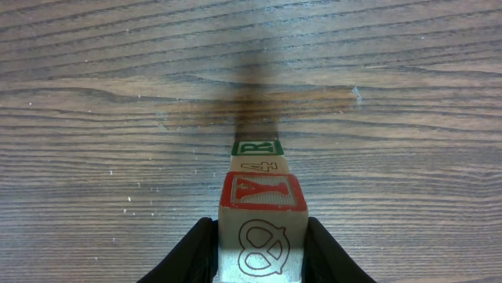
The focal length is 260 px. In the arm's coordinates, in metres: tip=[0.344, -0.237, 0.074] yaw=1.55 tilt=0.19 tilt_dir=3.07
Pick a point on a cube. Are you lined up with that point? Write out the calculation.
Cube: at (262, 212)
Going straight down, the gripper lands at: (249, 232)
Offset right in the image ≈ 0.004 m
Offset up in the image ≈ 0.012 m
Image right, in the arm's axes = (cos(yaw), sin(yaw)) = (cos(1.55), sin(1.55)) = (0.021, 1.000)
Image up, in the arm's axes = (-sin(yaw), cos(yaw)) = (-1.000, 0.021)
Move = offset right × image right + offset up × image up = 0.004 × (0.021, 1.000) + 0.012 × (-1.000, 0.021) = (-0.012, 0.004) m
New position = tip + move = (0.344, -0.237) + (-0.012, 0.004) = (0.332, -0.233) m
Distance to move = √((-0.012)² + 0.004²) = 0.013 m
Lined up (within 0.02 m)? 0.013 < 0.02, so yes
